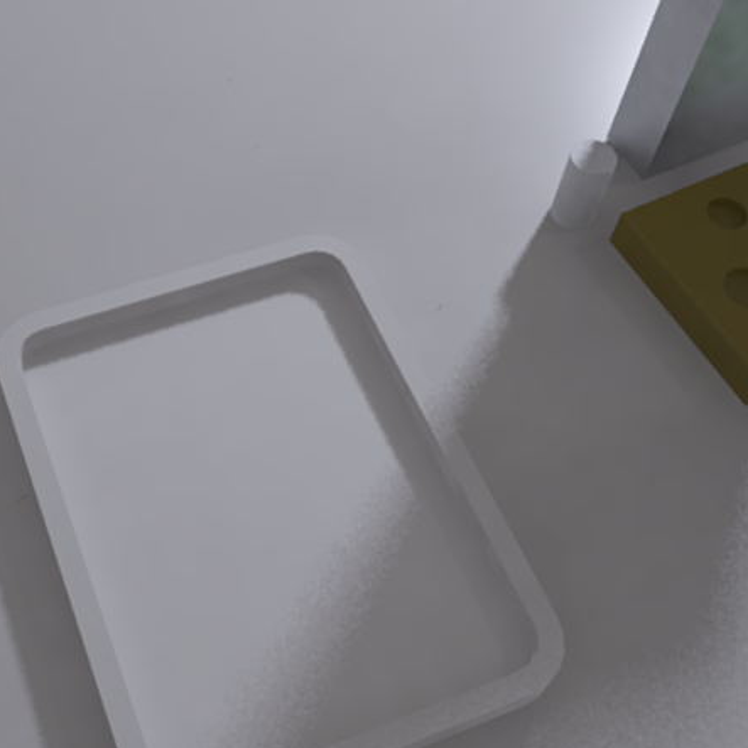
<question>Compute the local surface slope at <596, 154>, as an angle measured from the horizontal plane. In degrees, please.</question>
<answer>Roughly 0°.</answer>
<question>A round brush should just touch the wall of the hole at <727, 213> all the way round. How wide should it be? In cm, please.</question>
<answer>Roughly 1.6 cm.</answer>
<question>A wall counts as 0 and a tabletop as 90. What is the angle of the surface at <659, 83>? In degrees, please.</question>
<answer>Roughly 0°.</answer>
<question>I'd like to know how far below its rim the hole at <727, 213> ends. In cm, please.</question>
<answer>Roughly 0.4 cm.</answer>
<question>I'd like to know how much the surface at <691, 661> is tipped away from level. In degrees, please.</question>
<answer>Roughly 0°.</answer>
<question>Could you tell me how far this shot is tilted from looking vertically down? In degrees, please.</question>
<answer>Roughly 33°.</answer>
